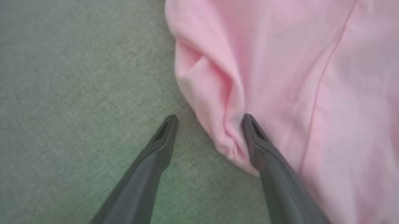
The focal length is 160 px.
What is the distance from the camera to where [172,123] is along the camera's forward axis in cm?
9.5

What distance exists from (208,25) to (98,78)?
0.079m

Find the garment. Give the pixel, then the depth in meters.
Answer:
[221, 104], 0.099 meters

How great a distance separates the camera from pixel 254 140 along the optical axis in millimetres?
82

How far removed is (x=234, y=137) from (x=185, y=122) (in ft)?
0.102

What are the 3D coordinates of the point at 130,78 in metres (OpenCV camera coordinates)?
(-0.044, -0.021, 0.105)

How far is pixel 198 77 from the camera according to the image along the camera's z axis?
99 millimetres

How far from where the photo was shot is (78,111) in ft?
0.334

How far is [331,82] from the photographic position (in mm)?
110

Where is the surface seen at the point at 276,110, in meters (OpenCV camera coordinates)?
(0.052, -0.001, 0.107)

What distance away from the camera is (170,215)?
0.307 feet

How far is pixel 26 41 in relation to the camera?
113mm

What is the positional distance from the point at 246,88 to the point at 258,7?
0.058 m

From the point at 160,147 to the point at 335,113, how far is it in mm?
113

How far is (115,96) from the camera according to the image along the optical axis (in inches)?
4.06
